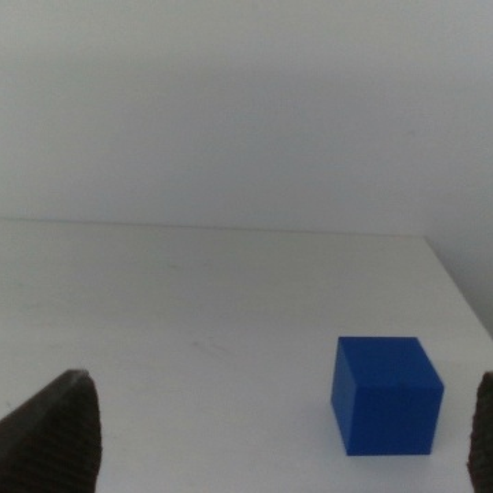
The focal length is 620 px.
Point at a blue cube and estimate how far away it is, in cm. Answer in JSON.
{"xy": [386, 395], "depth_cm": 33.4}
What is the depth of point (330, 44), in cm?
58.2
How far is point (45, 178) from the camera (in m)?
0.64
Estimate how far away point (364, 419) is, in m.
0.34
